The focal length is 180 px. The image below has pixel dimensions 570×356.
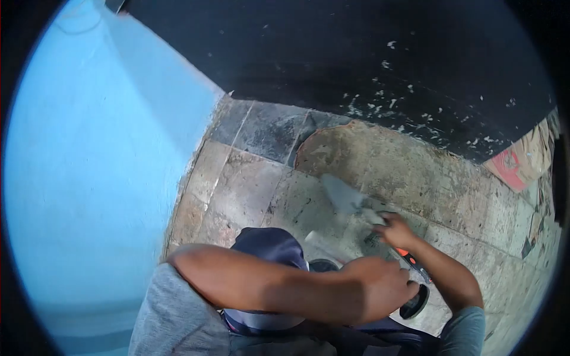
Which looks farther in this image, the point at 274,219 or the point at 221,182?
the point at 221,182

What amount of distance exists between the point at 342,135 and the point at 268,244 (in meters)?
0.542

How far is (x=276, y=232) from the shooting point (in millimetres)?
340

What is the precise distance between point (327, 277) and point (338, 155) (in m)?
0.561

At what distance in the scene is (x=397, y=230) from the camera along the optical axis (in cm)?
38.0

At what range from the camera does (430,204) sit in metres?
0.520

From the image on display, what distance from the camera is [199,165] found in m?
0.924

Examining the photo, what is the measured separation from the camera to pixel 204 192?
87.4 centimetres

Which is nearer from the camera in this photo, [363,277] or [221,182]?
[363,277]

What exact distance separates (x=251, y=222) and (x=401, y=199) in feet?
1.974

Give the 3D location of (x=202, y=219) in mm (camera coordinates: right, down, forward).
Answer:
(-425, 204, 845)

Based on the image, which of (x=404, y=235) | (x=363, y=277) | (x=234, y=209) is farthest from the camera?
(x=234, y=209)

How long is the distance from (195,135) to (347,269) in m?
0.950

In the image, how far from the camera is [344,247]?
1.960ft

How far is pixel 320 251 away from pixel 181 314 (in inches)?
7.78

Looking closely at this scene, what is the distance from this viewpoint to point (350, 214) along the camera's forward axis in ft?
2.023

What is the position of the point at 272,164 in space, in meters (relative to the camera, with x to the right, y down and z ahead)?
(-0.059, -0.062, 0.765)

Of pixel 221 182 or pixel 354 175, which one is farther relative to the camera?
pixel 221 182

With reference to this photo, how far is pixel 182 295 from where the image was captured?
0.536 feet

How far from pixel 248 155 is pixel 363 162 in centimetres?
49.5

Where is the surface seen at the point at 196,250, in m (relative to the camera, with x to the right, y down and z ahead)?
(-0.127, 0.099, 0.224)

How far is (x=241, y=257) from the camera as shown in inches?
8.32

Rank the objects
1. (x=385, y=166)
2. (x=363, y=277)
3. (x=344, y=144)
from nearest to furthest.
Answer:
(x=363, y=277), (x=385, y=166), (x=344, y=144)
